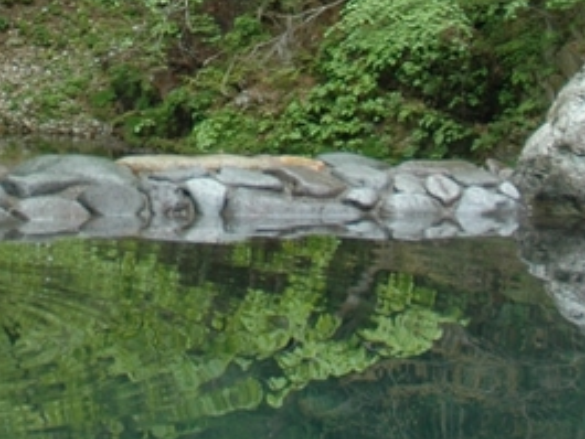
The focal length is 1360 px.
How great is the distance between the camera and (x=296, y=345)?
5915 mm

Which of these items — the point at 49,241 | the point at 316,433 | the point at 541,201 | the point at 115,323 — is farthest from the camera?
the point at 541,201

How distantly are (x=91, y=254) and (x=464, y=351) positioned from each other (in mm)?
2693

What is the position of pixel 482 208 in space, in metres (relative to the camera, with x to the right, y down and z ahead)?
(1.36, -0.09, 10.09)

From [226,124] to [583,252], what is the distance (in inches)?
250

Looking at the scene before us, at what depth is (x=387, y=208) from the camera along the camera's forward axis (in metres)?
9.96

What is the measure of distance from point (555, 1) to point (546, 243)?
2.95 metres

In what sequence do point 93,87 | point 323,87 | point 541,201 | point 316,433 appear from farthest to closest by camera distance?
point 93,87
point 323,87
point 541,201
point 316,433

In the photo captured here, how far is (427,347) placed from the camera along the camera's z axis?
5.98m

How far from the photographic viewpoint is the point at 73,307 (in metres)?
6.29

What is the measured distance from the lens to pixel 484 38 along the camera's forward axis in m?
12.8

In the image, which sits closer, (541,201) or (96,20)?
(541,201)

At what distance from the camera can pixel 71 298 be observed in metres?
6.48

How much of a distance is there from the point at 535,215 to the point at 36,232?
140 inches

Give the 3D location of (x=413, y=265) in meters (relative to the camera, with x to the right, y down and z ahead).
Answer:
(0.68, 0.26, 7.93)

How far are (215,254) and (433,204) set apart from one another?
2.48 meters

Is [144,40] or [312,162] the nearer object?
[312,162]

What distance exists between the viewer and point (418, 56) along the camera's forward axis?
42.2 feet

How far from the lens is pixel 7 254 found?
7.62 meters

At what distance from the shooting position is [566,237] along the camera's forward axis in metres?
9.05

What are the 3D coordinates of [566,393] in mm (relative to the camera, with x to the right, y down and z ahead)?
(1009, 641, 5280)

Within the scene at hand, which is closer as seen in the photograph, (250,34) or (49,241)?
(49,241)

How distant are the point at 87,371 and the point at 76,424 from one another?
654 mm
